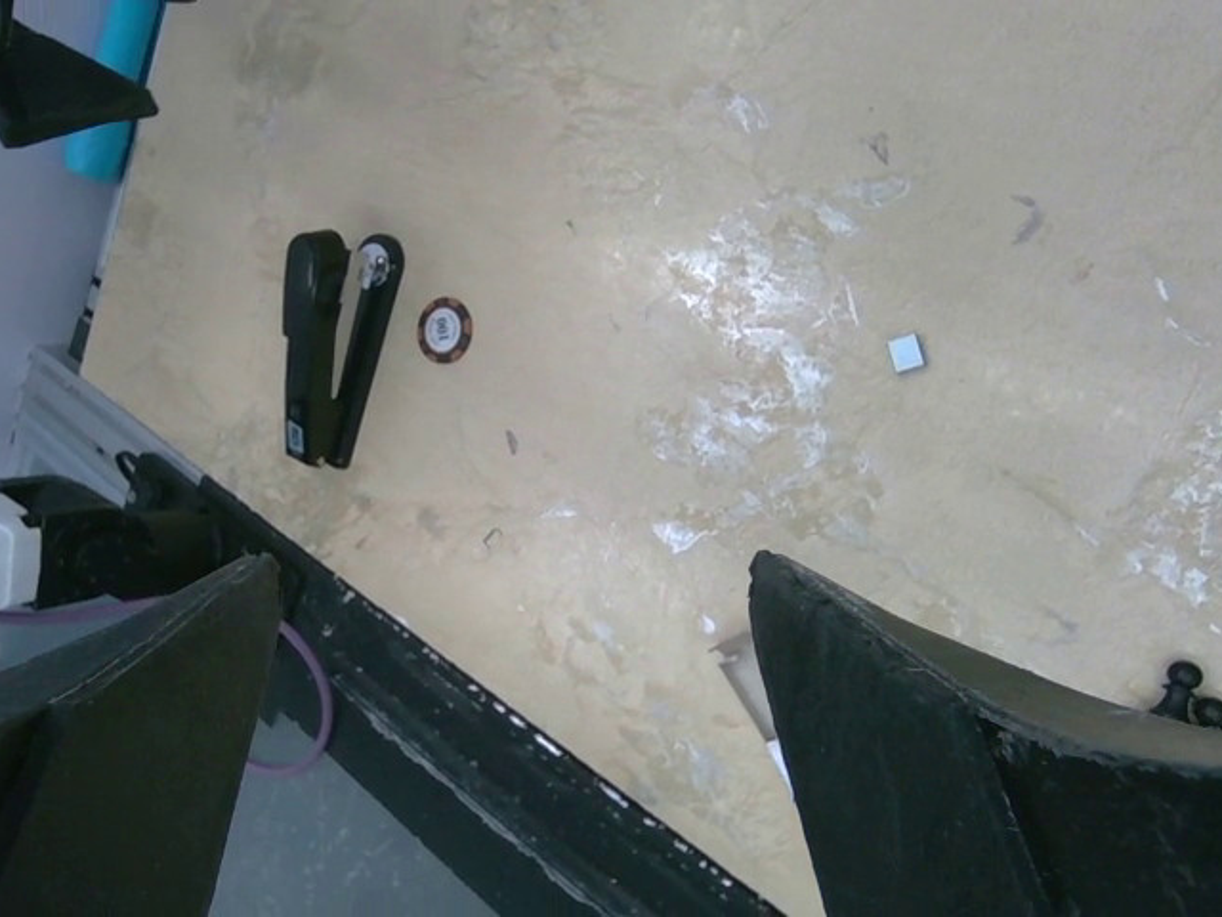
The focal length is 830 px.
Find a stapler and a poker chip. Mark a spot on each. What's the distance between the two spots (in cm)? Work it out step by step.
Stapler: at (323, 415), depth: about 52.2 cm
Poker chip: at (447, 319), depth: about 50.1 cm
Gap across the image: about 9.8 cm
Depth gap = 52.2 - 50.1 = 2.1 cm
Straight-line distance = sqrt(gap across the image^2 + depth gap^2) = sqrt(9.8^2 + 2.1^2) = 10.0 cm
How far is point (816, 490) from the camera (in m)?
0.390
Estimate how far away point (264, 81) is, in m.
0.586
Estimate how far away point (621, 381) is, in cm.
44.3
